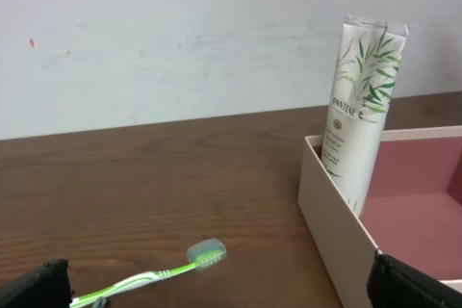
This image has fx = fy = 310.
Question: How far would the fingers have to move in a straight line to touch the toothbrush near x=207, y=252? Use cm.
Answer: 22.9 cm

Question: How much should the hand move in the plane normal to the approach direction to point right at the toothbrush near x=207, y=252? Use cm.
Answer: 0.6 cm to the left; 14.9 cm down

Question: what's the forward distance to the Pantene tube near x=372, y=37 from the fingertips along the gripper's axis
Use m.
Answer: 0.193 m

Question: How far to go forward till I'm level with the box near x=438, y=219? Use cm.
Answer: 21.6 cm

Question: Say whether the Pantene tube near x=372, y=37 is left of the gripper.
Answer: No

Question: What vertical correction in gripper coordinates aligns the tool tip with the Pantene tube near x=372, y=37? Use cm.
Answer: 5.4 cm up

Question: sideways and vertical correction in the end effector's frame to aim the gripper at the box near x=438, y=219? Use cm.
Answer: 25.4 cm to the right; 14.0 cm down

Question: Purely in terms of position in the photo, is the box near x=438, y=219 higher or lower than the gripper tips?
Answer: Higher

